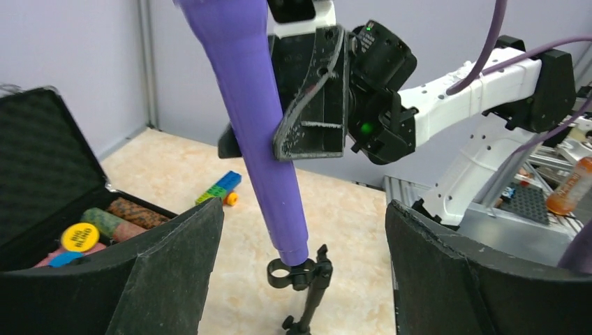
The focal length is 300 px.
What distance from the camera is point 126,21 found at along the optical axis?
726mm

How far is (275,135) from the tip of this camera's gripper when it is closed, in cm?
5.3

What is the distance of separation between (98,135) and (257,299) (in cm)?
57.4

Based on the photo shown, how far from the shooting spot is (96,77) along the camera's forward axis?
68.5 cm

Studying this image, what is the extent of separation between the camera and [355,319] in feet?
1.68

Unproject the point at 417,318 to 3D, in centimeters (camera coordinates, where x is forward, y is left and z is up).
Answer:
(10.6, -4.1, -5.4)

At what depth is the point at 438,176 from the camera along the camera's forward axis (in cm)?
86.5

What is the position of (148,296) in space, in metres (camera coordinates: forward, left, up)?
(0.079, 0.040, -0.034)

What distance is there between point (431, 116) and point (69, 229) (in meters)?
0.58

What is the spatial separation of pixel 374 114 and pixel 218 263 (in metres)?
0.39

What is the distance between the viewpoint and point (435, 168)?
85.3cm

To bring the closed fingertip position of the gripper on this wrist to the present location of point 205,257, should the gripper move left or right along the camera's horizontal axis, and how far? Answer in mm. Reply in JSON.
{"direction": "left", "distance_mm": 39}

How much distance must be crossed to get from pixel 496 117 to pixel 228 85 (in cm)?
43.8

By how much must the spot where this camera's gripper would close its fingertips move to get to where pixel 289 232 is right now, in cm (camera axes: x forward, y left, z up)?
(8.2, 0.9, -3.1)

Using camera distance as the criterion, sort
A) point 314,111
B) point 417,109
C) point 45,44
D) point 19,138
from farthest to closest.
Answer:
point 45,44 → point 19,138 → point 417,109 → point 314,111

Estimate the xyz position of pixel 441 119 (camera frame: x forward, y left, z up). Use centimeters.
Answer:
(37.6, -17.6, 6.0)

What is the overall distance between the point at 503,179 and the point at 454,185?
0.41 m

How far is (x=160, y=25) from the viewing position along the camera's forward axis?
0.78 m

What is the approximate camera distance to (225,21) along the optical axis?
0.481ft

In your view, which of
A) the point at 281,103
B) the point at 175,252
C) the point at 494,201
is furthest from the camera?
the point at 494,201

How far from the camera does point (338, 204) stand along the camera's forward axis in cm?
75.5

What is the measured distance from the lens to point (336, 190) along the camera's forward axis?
802 millimetres

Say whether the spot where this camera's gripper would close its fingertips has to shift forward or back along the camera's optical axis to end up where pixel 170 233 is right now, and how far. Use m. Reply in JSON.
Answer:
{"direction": "back", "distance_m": 0.052}

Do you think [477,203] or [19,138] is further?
[477,203]

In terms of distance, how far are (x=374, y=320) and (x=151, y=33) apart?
0.85 metres

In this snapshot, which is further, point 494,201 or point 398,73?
point 494,201

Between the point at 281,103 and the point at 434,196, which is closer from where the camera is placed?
the point at 281,103
